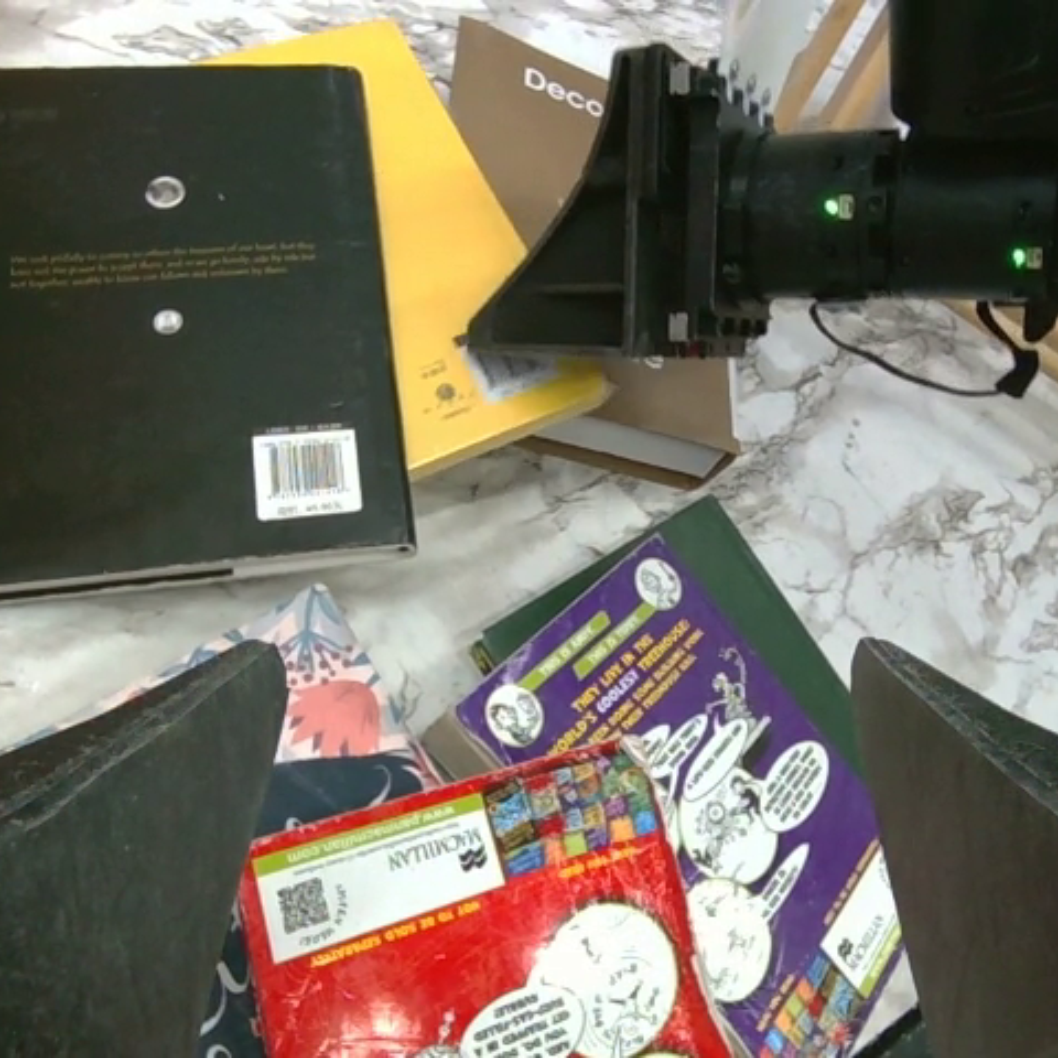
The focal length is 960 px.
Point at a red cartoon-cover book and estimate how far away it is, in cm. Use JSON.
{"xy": [461, 915], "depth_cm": 27.6}
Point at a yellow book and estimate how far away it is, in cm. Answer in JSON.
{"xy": [481, 402], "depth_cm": 37.6}
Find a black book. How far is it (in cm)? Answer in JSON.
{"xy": [170, 417], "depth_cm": 33.2}
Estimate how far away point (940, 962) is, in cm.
11.0
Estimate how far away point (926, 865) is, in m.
0.113
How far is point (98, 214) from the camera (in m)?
0.355
